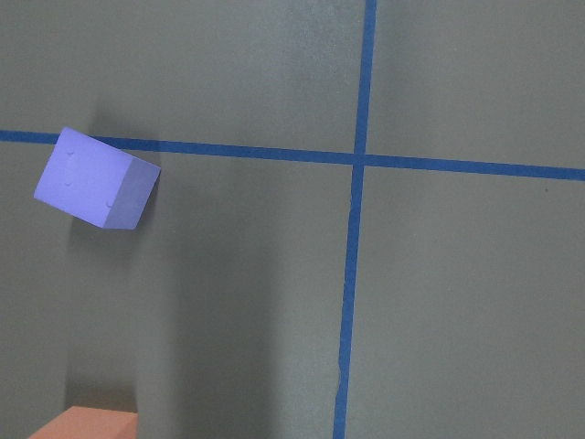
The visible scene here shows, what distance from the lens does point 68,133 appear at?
0.33m

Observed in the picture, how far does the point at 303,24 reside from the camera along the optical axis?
0.38 meters

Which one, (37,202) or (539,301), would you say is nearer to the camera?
(539,301)

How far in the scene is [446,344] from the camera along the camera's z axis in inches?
14.37

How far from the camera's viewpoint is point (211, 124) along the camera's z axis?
1.252 ft

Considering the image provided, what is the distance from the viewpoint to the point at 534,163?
1.206ft

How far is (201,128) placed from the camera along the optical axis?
15.04 inches

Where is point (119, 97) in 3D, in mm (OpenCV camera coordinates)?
(-159, -111, 386)

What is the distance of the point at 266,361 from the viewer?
1.218 ft

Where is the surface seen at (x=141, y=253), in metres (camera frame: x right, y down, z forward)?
(-0.136, 0.032, 0.380)

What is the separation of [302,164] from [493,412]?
271 mm

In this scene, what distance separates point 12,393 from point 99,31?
34.0 centimetres

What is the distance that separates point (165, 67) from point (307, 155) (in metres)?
0.15

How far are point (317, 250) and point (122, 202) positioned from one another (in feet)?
0.55

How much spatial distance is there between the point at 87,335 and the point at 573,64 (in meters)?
0.49

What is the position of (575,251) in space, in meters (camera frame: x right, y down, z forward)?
(0.244, 0.029, 0.363)

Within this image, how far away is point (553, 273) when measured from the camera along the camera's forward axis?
14.31 inches

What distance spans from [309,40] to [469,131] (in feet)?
0.54

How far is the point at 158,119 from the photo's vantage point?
1.260 ft
